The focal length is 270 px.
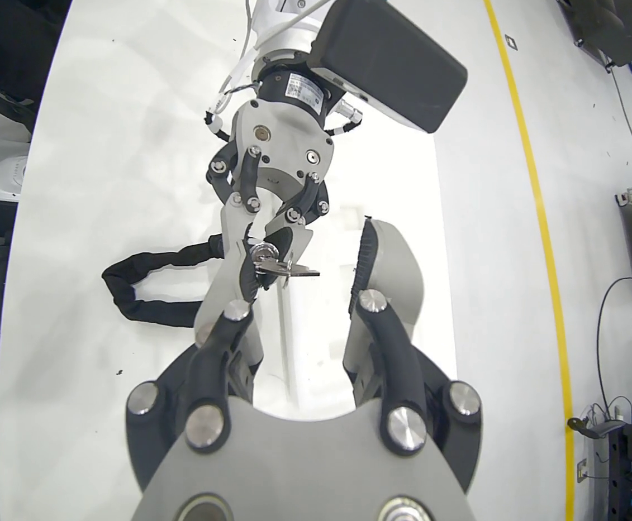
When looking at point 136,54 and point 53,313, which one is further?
point 136,54

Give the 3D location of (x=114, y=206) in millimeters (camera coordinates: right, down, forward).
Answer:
(-244, -64, 310)

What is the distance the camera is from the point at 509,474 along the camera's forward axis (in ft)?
4.120

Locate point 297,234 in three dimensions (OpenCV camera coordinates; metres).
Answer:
(-0.014, -0.017, 0.183)

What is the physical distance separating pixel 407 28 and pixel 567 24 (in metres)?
3.969

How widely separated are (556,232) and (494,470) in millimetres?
1409

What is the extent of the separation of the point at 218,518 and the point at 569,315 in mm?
2214

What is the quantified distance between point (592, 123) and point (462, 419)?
10.860 feet

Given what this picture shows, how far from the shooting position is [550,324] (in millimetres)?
1488

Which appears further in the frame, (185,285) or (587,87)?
(587,87)

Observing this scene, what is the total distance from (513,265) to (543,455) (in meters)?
1.034

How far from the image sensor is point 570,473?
144.3 centimetres

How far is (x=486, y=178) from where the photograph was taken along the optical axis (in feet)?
4.686

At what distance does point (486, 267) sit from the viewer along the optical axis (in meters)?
1.349

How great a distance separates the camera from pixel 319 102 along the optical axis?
0.194 metres

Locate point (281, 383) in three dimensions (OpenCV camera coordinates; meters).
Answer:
(-0.047, 0.159, 0.351)

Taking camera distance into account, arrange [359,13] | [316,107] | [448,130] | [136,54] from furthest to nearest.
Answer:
[448,130], [136,54], [316,107], [359,13]

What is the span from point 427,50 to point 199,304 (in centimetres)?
31.4

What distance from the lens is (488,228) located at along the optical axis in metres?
1.386

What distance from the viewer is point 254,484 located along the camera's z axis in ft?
0.170

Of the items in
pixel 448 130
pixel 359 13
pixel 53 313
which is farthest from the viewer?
pixel 448 130

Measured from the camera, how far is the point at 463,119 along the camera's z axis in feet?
4.674
